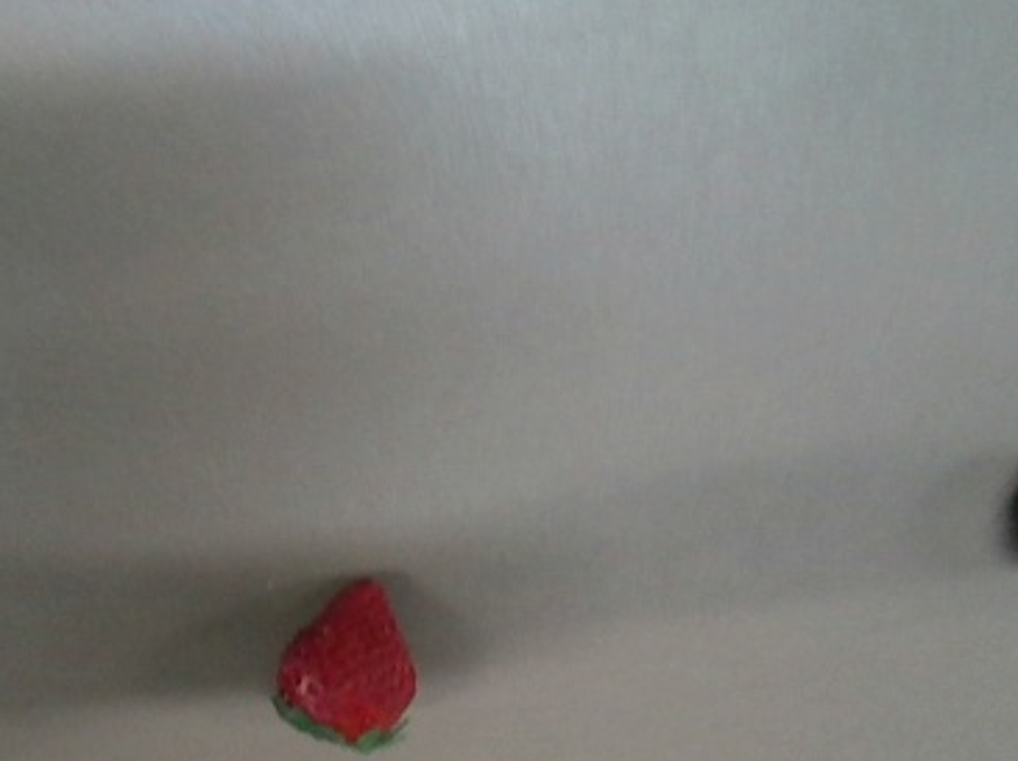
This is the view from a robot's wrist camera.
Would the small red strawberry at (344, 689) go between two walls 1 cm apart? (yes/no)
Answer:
no
